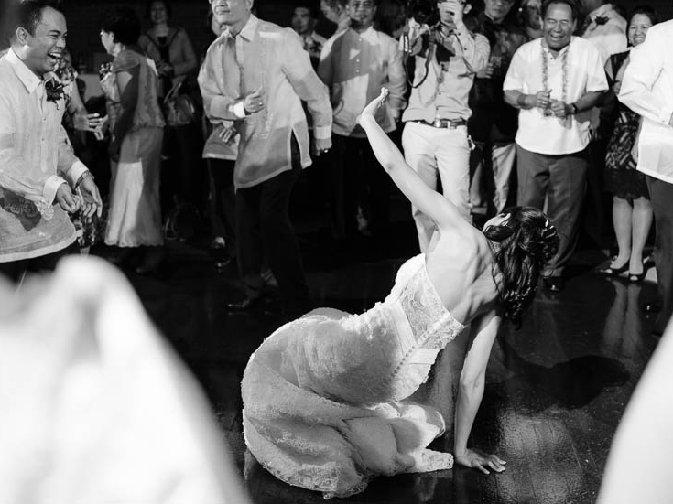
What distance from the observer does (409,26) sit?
19.8 feet

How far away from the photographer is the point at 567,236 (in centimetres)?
594

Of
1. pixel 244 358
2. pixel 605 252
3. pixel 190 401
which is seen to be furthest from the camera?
pixel 605 252

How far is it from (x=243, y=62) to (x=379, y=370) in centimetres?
230

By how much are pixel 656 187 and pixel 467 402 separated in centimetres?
217

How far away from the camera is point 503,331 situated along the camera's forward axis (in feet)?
16.8

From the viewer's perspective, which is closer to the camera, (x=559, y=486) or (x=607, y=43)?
(x=559, y=486)

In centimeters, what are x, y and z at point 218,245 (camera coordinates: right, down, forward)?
(-82, -4, 683)

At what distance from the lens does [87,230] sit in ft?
18.0

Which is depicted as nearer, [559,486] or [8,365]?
[8,365]

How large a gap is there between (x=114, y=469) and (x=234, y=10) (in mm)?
4602

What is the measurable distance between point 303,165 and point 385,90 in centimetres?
158

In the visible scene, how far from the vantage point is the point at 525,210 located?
345 centimetres

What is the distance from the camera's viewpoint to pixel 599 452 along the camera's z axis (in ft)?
12.2

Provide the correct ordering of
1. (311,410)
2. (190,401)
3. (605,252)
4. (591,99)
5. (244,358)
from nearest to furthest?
(190,401) < (311,410) < (244,358) < (591,99) < (605,252)

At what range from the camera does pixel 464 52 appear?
230 inches

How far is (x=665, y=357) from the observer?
2.03ft

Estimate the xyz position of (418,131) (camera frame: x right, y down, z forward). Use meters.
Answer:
(0.49, -0.73, 5.93)

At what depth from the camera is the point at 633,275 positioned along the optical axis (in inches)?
240

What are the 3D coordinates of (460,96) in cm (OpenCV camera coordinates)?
(73, -92, 587)

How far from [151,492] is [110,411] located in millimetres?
61

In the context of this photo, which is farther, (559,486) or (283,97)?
(283,97)

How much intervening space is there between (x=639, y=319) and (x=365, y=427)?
2.46 m
